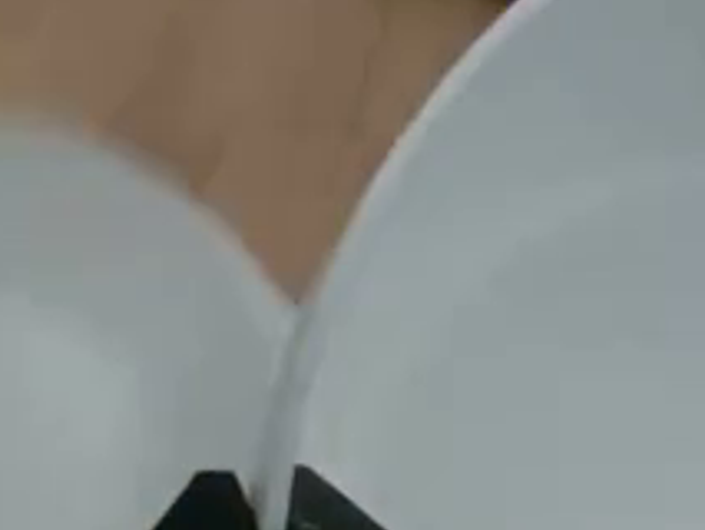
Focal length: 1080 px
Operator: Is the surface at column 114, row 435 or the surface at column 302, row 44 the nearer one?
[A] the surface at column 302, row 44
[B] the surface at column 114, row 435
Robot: B
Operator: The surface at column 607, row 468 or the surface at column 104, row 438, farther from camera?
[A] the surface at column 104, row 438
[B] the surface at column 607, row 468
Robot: A
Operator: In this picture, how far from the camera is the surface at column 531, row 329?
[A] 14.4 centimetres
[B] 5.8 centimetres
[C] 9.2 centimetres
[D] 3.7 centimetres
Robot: A
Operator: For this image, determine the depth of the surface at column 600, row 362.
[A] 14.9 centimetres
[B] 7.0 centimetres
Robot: A
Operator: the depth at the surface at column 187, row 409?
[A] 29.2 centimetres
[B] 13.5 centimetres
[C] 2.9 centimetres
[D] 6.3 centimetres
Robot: A
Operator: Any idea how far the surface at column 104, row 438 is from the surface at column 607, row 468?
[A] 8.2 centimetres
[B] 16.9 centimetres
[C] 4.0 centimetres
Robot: B
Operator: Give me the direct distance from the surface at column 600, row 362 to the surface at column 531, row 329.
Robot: 1.2 centimetres.
